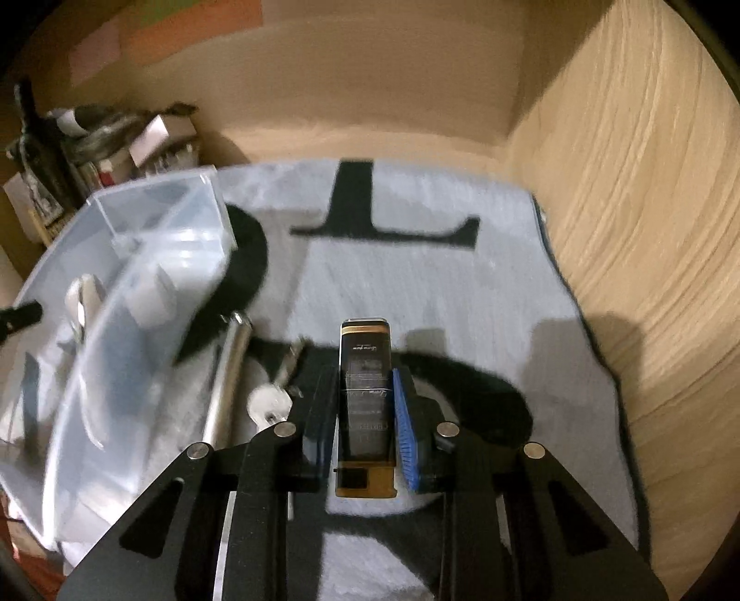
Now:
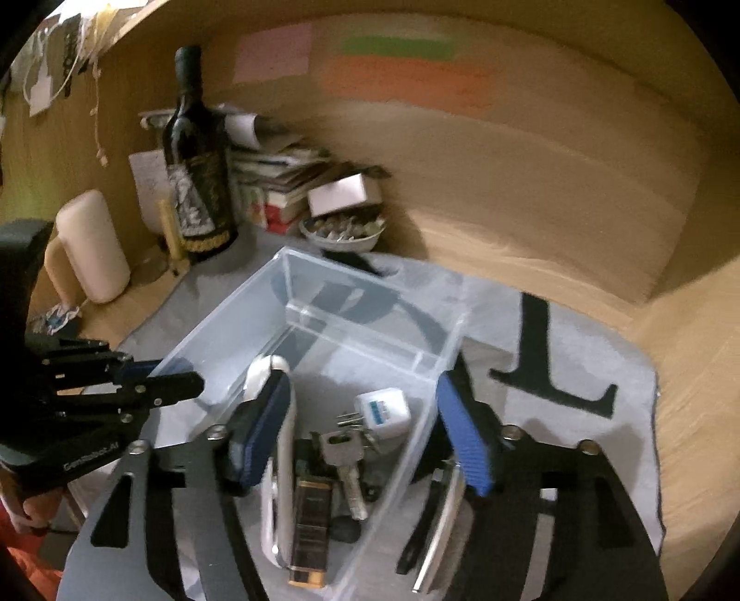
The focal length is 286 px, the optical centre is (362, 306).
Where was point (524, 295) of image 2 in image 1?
[343, 161]
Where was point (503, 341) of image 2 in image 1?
[310, 202]
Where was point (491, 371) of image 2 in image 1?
[292, 229]
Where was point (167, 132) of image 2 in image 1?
[18, 151]
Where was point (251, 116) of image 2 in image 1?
[72, 109]
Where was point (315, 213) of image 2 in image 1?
[137, 164]
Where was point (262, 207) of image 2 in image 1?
[98, 177]
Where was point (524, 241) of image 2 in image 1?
[332, 113]
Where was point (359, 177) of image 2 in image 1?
[159, 117]
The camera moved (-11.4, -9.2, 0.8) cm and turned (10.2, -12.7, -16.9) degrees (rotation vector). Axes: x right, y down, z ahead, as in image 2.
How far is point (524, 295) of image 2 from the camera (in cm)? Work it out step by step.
Same point in image 1: (343, 161)
Lens distortion: too large to triangulate
Depth ≈ 32.2 cm
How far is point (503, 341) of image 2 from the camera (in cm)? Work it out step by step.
Same point in image 1: (310, 202)
Lens distortion: too large to triangulate
Depth ≈ 27.4 cm
